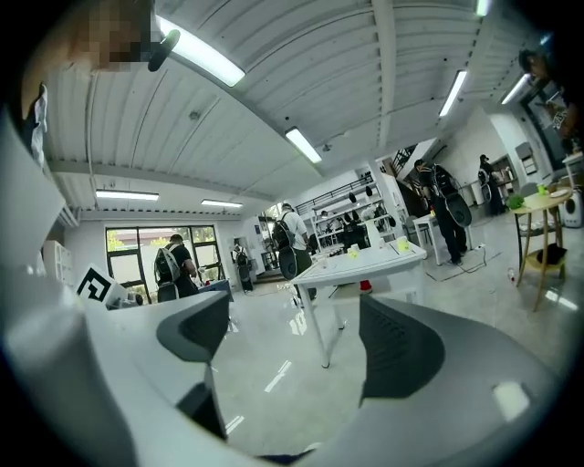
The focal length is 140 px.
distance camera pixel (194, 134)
60.9 inches
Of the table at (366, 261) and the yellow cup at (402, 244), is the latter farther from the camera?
No
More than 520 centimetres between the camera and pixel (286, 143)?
No
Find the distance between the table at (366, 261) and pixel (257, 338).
65.5 inches
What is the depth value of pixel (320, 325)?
55.9 inches
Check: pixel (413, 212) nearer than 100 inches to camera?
No
